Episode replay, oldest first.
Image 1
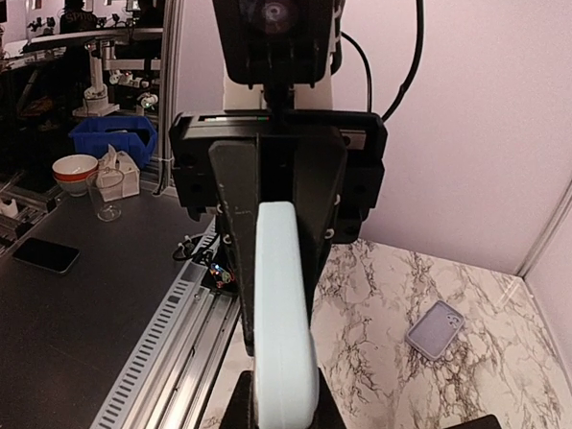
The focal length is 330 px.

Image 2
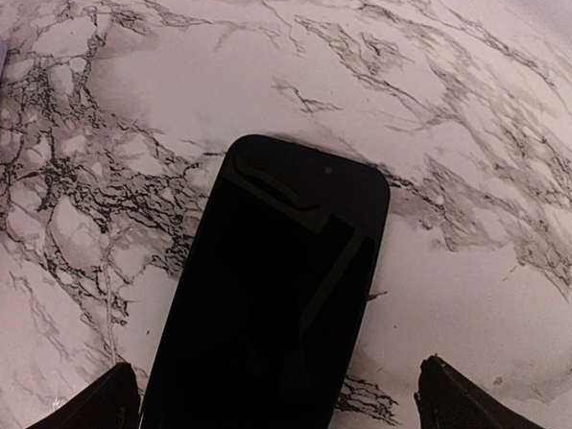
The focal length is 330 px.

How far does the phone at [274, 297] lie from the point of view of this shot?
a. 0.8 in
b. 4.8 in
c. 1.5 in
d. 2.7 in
b

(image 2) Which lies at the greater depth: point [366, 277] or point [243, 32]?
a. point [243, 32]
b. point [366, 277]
a

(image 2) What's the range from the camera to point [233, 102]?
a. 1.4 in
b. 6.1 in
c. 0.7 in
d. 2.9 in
b

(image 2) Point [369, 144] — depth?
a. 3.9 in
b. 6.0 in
b

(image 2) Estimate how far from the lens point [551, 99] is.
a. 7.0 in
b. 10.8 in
a

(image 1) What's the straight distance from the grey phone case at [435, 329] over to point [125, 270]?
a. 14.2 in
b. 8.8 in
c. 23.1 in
c

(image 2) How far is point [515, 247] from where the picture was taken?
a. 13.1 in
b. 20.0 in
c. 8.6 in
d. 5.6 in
d

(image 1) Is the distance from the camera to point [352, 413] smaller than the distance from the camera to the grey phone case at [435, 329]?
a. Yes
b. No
a

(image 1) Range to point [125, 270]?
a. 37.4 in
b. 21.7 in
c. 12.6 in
b

